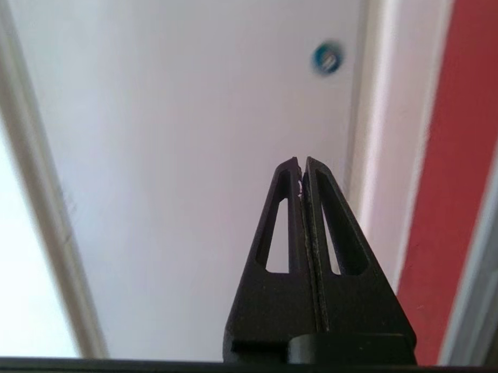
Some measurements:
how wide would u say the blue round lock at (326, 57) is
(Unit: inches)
roughly 2 inches
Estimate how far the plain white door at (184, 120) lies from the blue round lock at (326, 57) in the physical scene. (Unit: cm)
roughly 26 centimetres
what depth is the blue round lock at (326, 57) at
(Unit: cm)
roughly 58 centimetres
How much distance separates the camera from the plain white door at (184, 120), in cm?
roughly 57 centimetres
